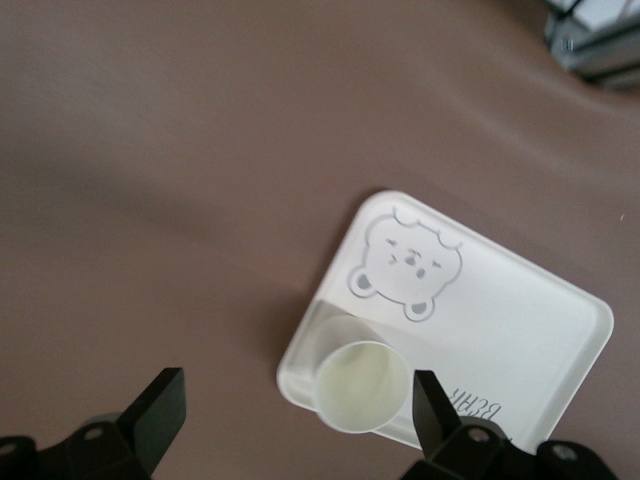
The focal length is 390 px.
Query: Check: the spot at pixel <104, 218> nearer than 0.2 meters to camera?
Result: no
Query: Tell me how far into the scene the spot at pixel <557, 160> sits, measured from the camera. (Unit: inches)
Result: About 14.6 inches from the camera.
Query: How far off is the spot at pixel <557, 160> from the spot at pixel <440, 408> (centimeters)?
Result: It comes to 34.0 centimeters.
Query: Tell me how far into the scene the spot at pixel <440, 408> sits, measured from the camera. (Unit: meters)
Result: 0.121 meters.
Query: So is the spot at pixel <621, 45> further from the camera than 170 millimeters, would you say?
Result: yes
